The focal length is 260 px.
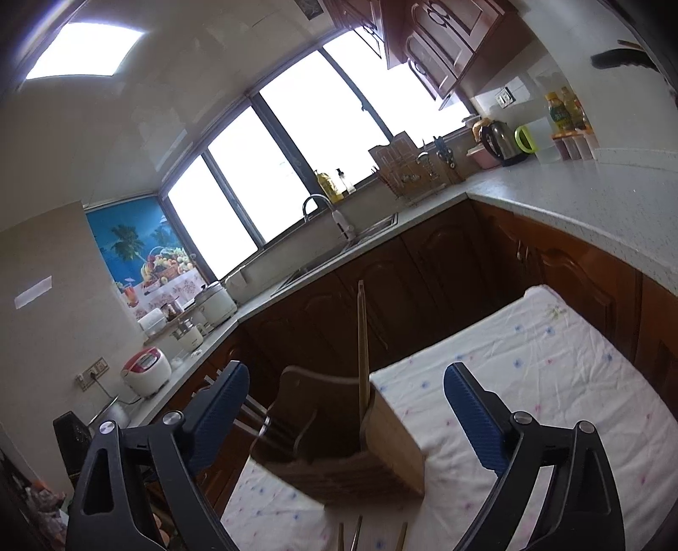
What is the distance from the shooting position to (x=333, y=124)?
1.607 meters

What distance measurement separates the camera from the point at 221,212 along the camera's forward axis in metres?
2.038

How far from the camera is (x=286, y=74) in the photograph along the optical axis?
1.477 metres

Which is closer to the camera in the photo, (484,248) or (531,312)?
(531,312)

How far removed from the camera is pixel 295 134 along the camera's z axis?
66.16 inches

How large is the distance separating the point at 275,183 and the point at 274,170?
0.362 ft

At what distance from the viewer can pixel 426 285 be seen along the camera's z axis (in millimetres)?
1192

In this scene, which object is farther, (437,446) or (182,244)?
(182,244)

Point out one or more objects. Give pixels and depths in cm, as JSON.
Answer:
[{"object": "holder", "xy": [394, 441], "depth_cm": 21.5}]

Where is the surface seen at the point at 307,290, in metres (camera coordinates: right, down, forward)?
(-0.188, -0.001, 1.312)

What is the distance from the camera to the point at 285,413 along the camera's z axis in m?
0.268

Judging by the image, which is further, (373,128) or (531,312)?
(373,128)

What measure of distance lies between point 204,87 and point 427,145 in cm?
157.3

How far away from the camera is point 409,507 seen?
0.670 feet

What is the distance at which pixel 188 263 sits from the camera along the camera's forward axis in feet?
6.976

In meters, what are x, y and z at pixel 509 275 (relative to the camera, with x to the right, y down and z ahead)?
(0.681, -0.062, 0.918)

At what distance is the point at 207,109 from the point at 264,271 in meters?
1.446

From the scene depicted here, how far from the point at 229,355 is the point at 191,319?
1.916ft
